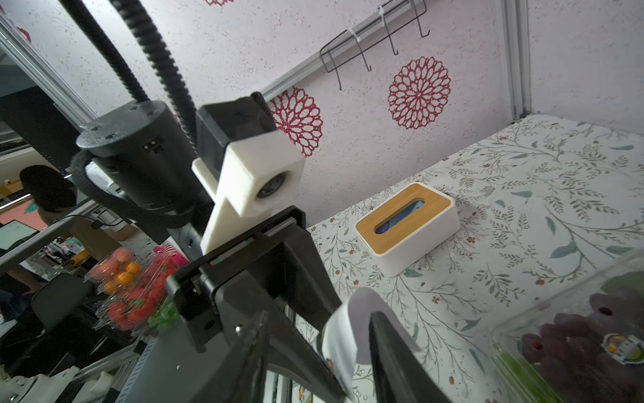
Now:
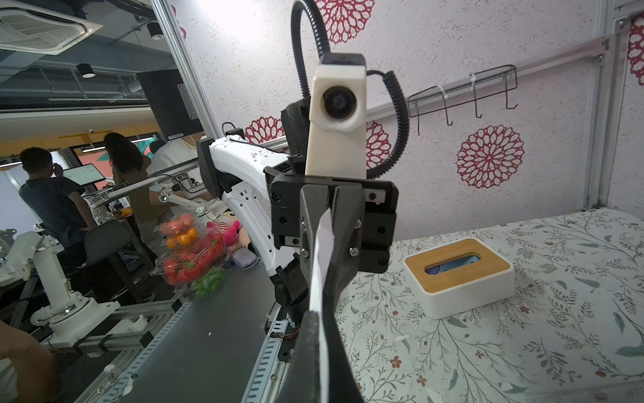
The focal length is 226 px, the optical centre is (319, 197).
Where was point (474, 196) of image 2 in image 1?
[414, 138]
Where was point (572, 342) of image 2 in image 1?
[513, 259]
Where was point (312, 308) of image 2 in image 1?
moved
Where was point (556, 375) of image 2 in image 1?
[503, 297]
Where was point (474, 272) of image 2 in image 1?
[419, 218]
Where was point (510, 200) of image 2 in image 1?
[448, 132]
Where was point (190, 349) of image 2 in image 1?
[159, 392]
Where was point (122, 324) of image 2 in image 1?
[85, 389]
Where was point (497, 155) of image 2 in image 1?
[426, 90]
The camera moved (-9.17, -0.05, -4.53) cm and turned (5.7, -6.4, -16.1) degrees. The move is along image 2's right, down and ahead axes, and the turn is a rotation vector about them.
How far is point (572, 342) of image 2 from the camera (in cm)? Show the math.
In image 1: (513, 259)
Lens distortion: small, but non-square pixels can throw off triangulation
Estimated depth ≈ 34.6 cm
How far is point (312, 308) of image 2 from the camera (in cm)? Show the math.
In image 1: it moved, so can't triangulate
Estimated depth ≈ 8.9 cm
